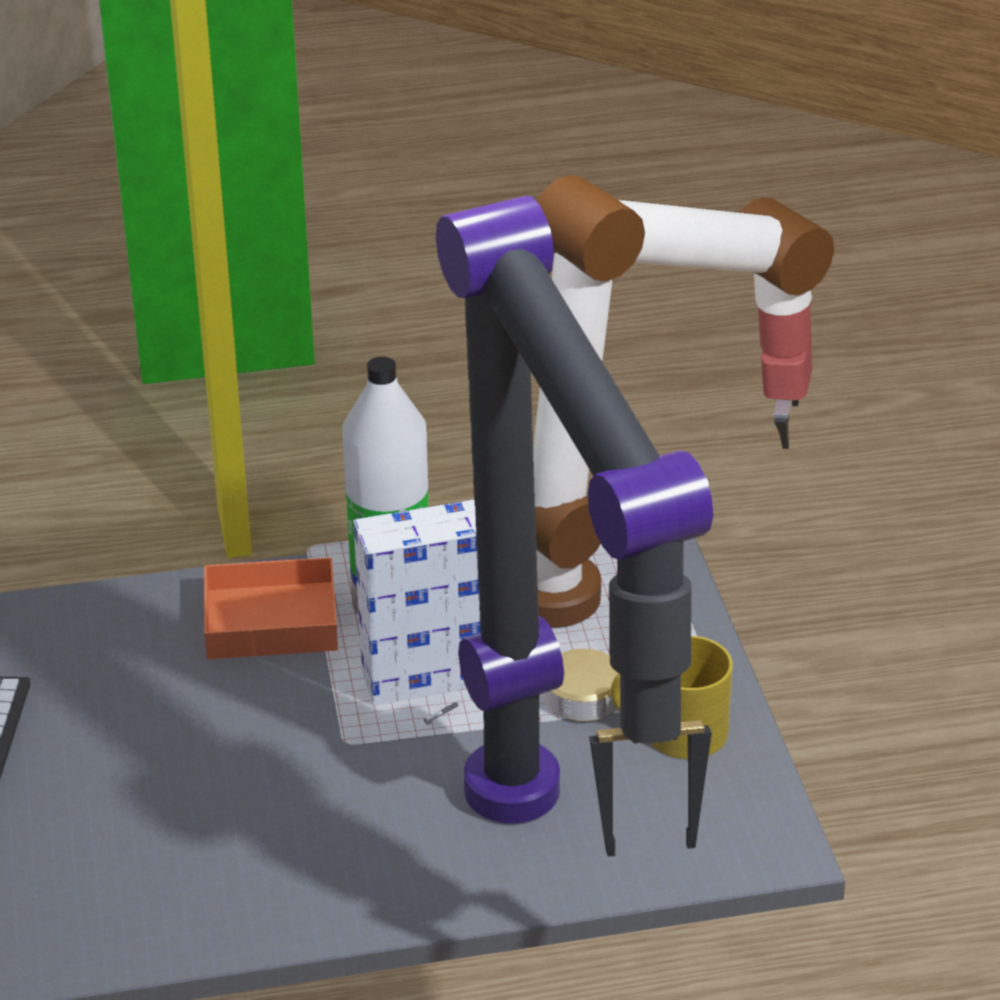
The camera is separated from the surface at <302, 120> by 5.60 m.
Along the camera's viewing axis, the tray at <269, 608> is 2.77 m out.
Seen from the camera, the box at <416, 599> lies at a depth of 2.57 m.
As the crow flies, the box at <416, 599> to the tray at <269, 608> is 0.26 m.
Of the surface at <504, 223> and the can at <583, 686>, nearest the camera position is the surface at <504, 223>.
